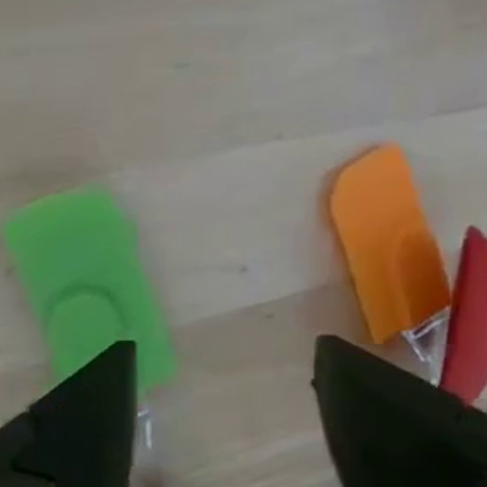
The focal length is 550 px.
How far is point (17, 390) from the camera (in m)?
0.148
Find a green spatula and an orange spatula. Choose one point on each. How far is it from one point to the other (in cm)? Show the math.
Green spatula: at (84, 283), depth: about 14.5 cm
Orange spatula: at (387, 264), depth: about 17.4 cm
Difference in the image plane: about 9.2 cm
Depth difference = 17.4 - 14.5 = 2.9 cm
Straight-line distance = sqrt(difference in the image plane^2 + depth difference^2) = sqrt(9.2^2 + 2.9^2) = 9.6 cm
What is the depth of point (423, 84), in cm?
17.2
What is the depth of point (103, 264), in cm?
14.6
